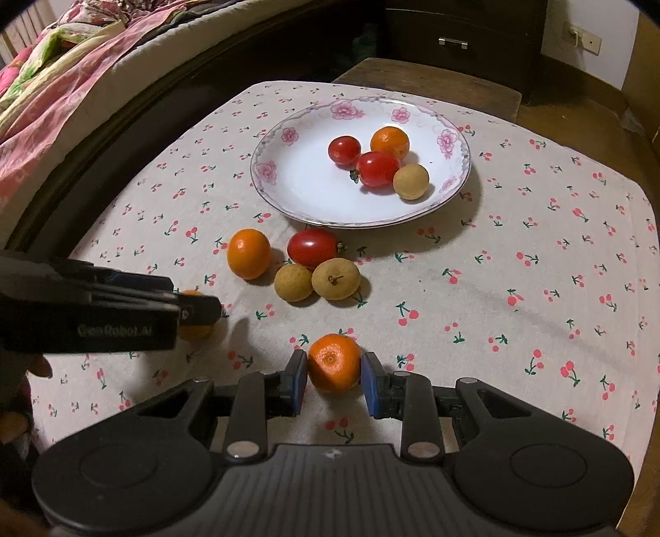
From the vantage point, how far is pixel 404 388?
0.313 ft

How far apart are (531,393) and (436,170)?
19.2 cm

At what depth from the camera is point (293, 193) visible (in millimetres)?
250

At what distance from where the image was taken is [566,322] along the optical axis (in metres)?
0.17

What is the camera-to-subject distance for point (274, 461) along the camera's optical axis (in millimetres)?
53

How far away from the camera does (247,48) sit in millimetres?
425

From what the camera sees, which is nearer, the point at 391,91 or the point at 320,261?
the point at 320,261

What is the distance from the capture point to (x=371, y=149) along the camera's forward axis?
0.824 feet

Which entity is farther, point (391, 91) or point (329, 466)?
point (391, 91)

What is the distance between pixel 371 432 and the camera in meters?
0.17

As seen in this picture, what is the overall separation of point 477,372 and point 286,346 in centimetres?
12.4

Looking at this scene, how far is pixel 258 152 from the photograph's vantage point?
250 millimetres

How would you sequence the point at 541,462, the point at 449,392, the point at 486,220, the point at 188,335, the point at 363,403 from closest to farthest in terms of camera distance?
the point at 541,462, the point at 449,392, the point at 363,403, the point at 188,335, the point at 486,220

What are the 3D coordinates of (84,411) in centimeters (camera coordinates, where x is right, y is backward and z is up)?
(-21.8, -18.8, -10.9)

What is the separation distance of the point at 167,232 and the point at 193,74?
30.3 cm

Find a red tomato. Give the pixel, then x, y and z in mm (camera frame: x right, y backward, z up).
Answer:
(312, 247), at (-14, -206, 27)

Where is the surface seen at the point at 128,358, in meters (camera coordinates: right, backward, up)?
(-0.168, -0.208, -0.059)

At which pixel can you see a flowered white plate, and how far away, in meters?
(264, 186), 0.231 meters

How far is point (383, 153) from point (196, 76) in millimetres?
366
